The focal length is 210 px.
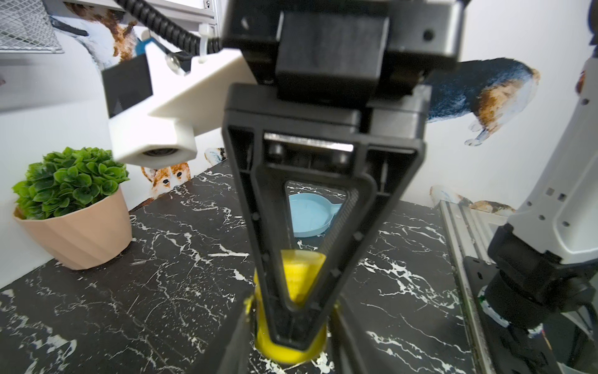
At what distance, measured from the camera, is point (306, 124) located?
0.056 metres

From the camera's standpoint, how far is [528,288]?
0.841ft

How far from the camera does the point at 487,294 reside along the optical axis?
1.052ft

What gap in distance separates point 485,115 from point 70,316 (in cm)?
85.3

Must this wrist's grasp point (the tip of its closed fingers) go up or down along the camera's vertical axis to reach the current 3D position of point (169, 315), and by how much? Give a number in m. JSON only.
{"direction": "down", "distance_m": 0.138}

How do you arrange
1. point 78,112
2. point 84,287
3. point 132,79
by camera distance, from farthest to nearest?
point 78,112
point 84,287
point 132,79

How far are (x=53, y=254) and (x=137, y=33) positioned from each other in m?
0.455

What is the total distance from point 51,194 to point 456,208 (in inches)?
32.96

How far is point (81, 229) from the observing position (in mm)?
335

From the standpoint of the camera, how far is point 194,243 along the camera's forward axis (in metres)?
0.436

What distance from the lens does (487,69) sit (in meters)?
0.443

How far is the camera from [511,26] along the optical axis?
0.404 metres

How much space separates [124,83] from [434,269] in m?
0.494

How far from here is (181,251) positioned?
419 millimetres

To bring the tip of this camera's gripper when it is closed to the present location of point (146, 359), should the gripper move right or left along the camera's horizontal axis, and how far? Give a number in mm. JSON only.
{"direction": "left", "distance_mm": 189}

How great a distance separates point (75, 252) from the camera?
1.145 feet

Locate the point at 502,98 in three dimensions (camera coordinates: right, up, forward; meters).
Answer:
(0.453, 0.170, 0.450)

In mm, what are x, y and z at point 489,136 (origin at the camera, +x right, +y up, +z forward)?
(458, 98, 485)

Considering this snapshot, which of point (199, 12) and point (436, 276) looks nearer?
point (436, 276)

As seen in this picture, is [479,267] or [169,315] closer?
[169,315]

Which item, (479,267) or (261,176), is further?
(479,267)

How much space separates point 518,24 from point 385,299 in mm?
544

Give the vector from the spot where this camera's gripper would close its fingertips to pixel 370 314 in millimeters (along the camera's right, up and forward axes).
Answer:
(120, -140, 227)

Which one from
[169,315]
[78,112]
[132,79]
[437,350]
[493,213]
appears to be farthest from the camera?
[493,213]

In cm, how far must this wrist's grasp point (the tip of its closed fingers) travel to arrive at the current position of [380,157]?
7.2

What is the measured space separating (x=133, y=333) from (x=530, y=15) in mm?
837

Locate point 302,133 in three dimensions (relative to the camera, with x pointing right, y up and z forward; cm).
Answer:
(0.3, 1.2, 5.6)
